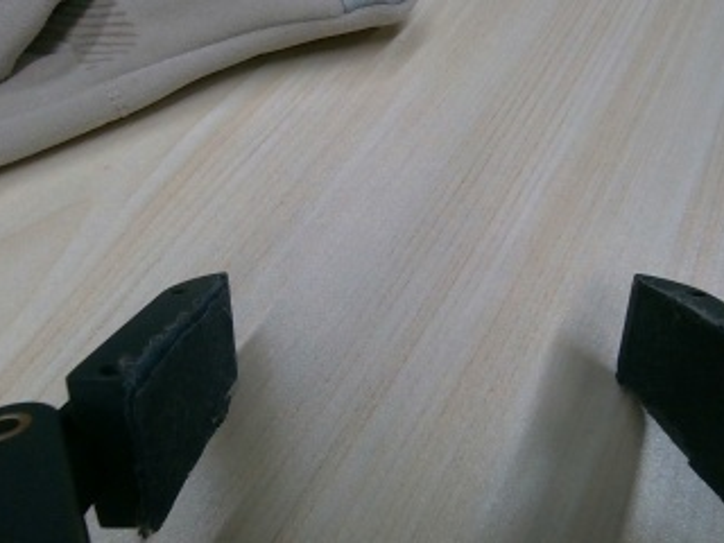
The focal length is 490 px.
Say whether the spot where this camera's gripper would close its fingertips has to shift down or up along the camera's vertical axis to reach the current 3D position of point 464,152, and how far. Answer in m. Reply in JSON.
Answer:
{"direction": "up", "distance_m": 0.040}

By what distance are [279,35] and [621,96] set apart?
3.95 inches

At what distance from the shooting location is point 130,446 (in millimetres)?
63

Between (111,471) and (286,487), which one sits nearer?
(111,471)

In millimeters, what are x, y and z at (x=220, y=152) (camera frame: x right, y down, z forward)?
(-38, -32, 135)

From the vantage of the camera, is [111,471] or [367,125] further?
[367,125]

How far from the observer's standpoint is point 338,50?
0.501 ft

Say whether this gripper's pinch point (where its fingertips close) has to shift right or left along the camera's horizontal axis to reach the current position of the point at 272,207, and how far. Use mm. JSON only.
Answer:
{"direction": "left", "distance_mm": 38}

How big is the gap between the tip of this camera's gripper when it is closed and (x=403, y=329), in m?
0.008

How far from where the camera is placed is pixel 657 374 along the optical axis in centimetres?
7.9

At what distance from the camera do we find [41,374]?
0.108m

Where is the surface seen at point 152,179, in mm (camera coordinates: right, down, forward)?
(-55, -24, 131)

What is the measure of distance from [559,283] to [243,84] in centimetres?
10.6

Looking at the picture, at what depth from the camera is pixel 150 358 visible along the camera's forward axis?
0.219 feet

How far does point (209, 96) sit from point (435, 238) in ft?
0.262

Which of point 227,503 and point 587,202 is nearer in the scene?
point 227,503

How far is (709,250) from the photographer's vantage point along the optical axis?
116 mm

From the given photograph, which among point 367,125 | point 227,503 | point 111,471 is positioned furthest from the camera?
point 367,125

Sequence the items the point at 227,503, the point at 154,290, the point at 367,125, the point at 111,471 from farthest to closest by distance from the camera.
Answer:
the point at 367,125, the point at 154,290, the point at 227,503, the point at 111,471

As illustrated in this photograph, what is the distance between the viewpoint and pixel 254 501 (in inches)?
3.74

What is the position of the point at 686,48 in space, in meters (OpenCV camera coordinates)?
(0.102, -0.070, 0.148)

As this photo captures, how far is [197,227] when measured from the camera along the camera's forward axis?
0.124 m

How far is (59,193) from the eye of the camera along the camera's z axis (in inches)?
5.13

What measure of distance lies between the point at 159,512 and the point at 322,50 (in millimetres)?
133

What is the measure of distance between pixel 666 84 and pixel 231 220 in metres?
0.132

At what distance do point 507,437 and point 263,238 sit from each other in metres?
0.072

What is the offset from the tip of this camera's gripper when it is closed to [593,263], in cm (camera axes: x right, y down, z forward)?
(4.1, -0.9, 0.2)
